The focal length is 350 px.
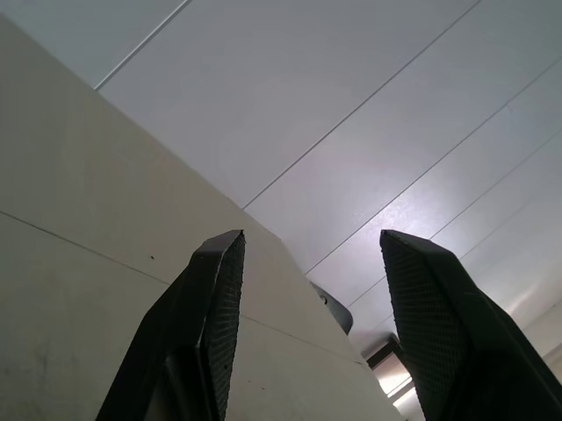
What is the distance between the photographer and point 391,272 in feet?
0.32

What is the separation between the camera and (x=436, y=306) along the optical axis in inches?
2.75

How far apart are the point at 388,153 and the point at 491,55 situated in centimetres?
34.4

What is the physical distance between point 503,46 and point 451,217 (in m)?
0.53

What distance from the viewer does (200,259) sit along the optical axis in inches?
3.08

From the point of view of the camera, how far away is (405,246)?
3.42 inches

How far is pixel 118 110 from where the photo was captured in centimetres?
55.3

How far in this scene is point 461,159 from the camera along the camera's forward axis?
1.00m

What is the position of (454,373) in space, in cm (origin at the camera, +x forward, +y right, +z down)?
(6.4, 3.3, 3.1)

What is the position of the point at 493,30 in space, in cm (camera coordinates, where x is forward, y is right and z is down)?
(81.7, 51.0, -43.9)

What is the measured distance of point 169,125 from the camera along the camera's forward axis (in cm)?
60.9

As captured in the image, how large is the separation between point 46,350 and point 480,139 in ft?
3.61

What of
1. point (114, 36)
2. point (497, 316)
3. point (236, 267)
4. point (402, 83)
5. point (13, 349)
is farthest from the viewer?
point (402, 83)

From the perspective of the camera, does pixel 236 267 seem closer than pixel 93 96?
Yes

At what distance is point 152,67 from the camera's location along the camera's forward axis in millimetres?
540

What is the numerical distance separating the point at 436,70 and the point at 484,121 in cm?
26.1

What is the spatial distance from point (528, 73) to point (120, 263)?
114.1cm

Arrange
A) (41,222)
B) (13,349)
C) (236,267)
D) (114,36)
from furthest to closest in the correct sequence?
(114,36), (41,222), (13,349), (236,267)

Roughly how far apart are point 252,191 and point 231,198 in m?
0.05

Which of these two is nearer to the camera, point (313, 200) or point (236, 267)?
point (236, 267)

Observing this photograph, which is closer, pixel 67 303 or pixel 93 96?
pixel 67 303

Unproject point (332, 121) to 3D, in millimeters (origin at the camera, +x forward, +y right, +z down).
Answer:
(799, 117, -210)

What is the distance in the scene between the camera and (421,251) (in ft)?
0.26
